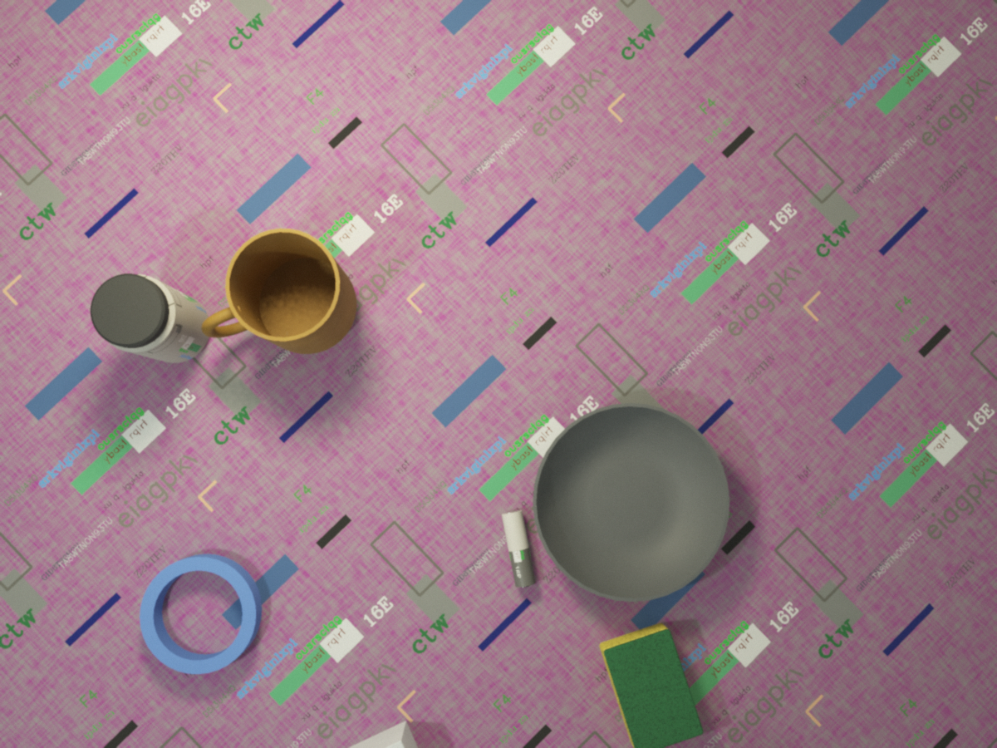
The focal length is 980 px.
Query: How far is the spot at pixel (240, 300) from me, looking through this camera (cm)? Reply in plain English.
Result: I'd say 80.9 centimeters.
Query: Looking at this photo, is the jar near (149, 318) or the bowl near (631, 502) farther from where the picture was taken? Reply in plain English.
Result: It's the bowl.
Query: So how far is the jar near (149, 318) from the battery near (518, 548) (cm)? Reply in plain English.
Result: approx 36.2 centimeters
Query: Camera-to-battery near (518, 548) range (cm)? Reply in plain English.
Result: Close to 86.0 centimeters.
Query: 40 centimeters — is the spot at pixel (223, 553) closer than that to the camera?
Result: no
Query: distance camera the spot at pixel (616, 573)
Report lengths in cm. Reply in plain English.
Result: Estimated at 86.2 centimeters.
